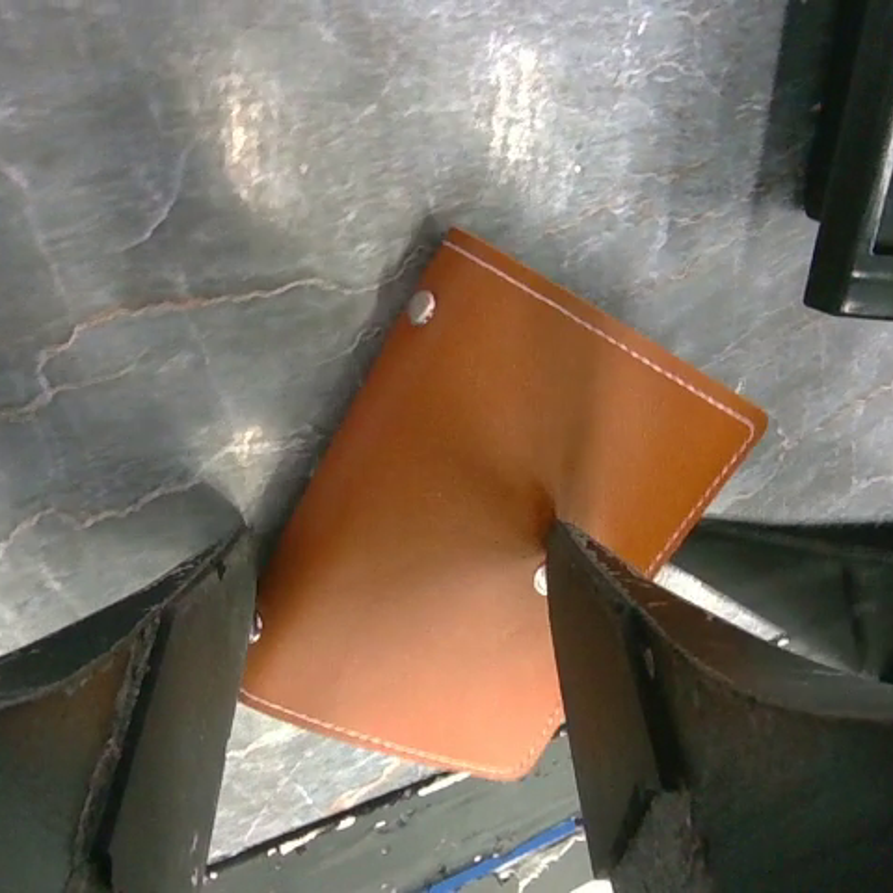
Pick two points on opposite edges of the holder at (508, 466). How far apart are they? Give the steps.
Real size ≈ 10.6 cm
Edges: (360, 744), (612, 319)
Apparent size = √((612 − 360)² + (744 − 319)²) = 494 px
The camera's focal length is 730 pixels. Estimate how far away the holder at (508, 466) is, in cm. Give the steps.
Distance = focal length × real size ÷ apparent size = 730 × 10.6 ÷ 494 = 15.7 cm
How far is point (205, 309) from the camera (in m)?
0.125
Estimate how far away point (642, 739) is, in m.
0.083
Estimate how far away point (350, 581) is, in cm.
15.0
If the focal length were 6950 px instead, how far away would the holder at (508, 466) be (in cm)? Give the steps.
Distance = focal length × real size ÷ apparent size = 6950 × 10.6 ÷ 494 = 149.1 cm
